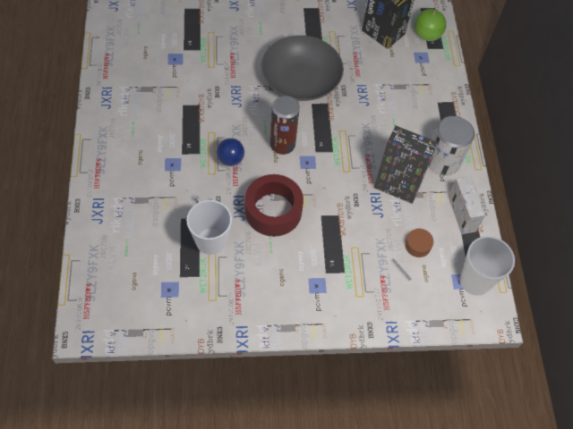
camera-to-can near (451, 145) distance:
145cm
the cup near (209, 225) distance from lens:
144cm
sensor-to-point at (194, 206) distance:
138cm
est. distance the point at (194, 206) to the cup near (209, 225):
8cm
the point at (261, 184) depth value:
145cm
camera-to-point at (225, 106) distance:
160cm
